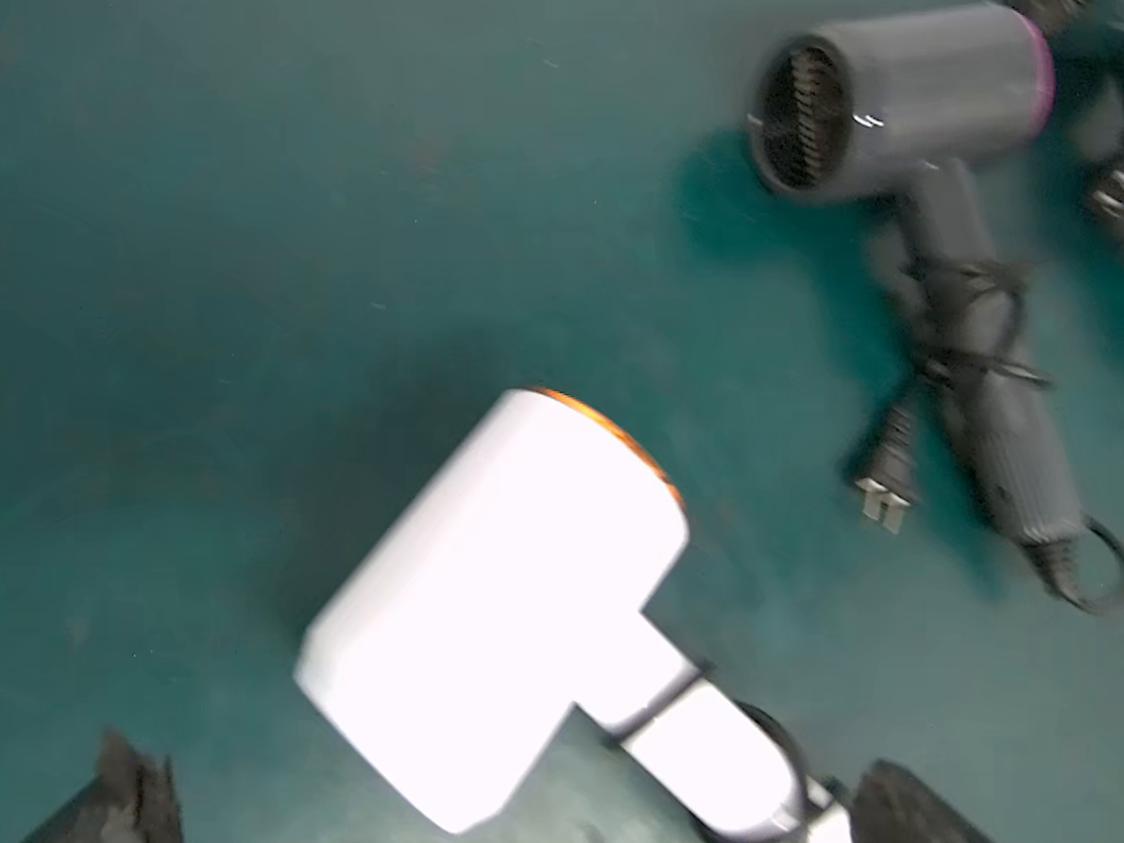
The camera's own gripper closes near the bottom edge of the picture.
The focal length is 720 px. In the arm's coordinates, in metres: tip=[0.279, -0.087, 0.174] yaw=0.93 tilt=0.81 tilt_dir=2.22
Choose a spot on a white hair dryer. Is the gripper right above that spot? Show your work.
White hair dryer: at (493, 610)
Where the gripper would land: (400, 721)
Offset right in the picture ≈ 0.024 m
Offset up in the picture ≈ 0.026 m
Picture right, in the arm's axes = (cos(yaw), sin(yaw)) = (cos(0.93), sin(0.93)) = (0.598, 0.802)
Picture up, in the arm's axes = (-sin(yaw), cos(yaw)) = (-0.802, 0.598)
Move = offset right * picture right + offset up * picture up = 0.024 * (0.598, 0.802) + 0.026 * (-0.802, 0.598) = (-0.006, 0.035) m
New position = tip + move = (0.279, -0.087) + (-0.006, 0.035) = (0.273, -0.052) m
Length of the move = sqrt((-0.006)^2 + 0.035^2) = 0.036 m
Lined up (within 0.02 m)? 0.036 >= 0.02, so no
